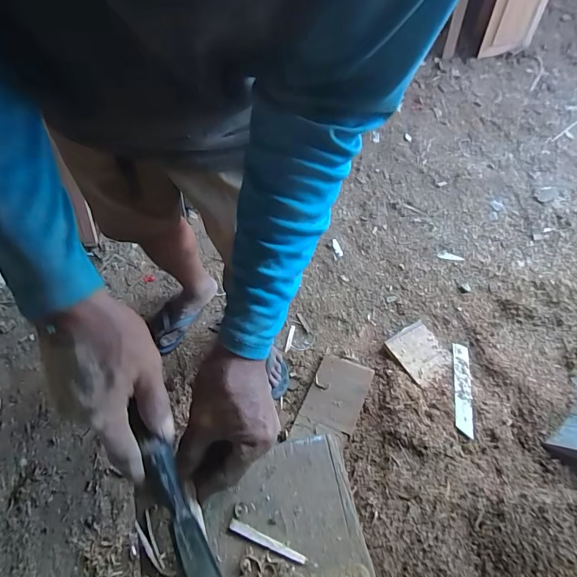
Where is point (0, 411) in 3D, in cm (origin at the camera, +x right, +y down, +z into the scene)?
(-76.0, 32.4, 93.6)

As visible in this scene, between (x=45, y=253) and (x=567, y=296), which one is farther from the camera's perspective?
(x=567, y=296)

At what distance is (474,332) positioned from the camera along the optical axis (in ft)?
3.772

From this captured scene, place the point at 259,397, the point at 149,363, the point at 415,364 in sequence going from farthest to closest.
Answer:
the point at 415,364, the point at 259,397, the point at 149,363

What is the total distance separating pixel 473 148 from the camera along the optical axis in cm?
149.5

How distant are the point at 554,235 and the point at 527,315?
35.9cm

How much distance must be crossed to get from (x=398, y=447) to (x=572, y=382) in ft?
1.737

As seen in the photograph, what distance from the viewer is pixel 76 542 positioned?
2.741ft

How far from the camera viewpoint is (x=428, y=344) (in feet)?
3.645

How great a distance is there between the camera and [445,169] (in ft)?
4.710

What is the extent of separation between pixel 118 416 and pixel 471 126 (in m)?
1.677

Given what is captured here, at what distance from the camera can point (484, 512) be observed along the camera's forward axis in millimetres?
781

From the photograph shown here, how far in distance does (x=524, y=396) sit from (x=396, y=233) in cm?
60.1

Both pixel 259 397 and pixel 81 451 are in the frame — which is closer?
pixel 259 397

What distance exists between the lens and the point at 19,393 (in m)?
0.961

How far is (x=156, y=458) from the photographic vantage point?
295 mm

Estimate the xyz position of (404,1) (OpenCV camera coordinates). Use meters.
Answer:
(0.068, -0.169, 0.239)

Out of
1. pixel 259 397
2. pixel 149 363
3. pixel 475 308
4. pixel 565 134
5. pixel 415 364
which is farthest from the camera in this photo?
pixel 565 134

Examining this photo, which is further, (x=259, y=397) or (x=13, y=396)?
(x=13, y=396)

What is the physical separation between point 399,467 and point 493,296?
627mm

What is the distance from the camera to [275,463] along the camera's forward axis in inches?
14.63

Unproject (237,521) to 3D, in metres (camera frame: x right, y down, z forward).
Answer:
(-0.048, 0.216, 0.340)

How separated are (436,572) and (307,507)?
574 mm
